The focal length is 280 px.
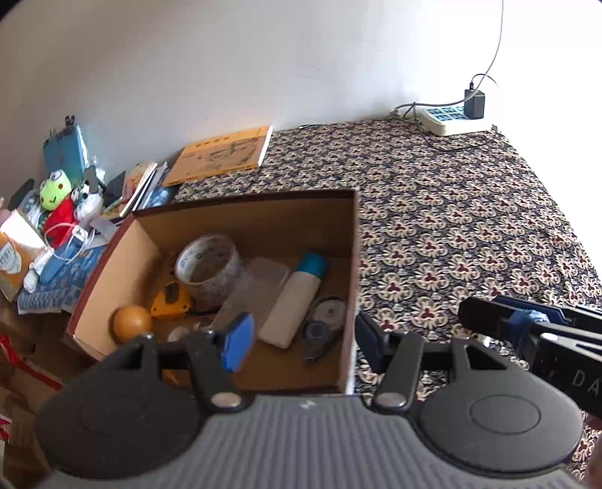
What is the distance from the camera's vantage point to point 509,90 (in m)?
0.50

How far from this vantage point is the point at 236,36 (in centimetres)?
47.5

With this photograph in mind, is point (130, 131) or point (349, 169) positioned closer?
point (349, 169)

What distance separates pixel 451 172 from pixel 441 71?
0.30m

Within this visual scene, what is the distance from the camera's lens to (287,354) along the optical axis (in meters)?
0.28

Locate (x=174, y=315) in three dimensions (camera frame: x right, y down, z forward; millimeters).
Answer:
(-177, 85, 328)

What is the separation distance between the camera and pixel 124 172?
644 millimetres

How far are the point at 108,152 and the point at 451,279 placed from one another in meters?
0.95

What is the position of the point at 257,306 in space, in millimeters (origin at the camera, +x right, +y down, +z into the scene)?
(-61, 64, 311)

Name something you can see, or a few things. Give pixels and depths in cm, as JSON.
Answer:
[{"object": "white bottle", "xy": [292, 301], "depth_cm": 30.9}, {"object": "tape roll", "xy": [208, 263], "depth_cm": 37.5}, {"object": "orange ball", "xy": [131, 323], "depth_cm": 29.0}]

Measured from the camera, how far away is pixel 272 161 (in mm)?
556

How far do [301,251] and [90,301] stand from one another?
28.4 cm

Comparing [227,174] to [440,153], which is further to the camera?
[227,174]

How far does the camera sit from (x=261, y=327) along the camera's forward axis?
0.984ft

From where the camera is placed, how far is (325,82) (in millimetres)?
564

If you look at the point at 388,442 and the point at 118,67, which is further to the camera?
the point at 118,67

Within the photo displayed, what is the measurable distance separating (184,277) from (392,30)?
627 millimetres

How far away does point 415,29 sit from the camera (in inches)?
17.31
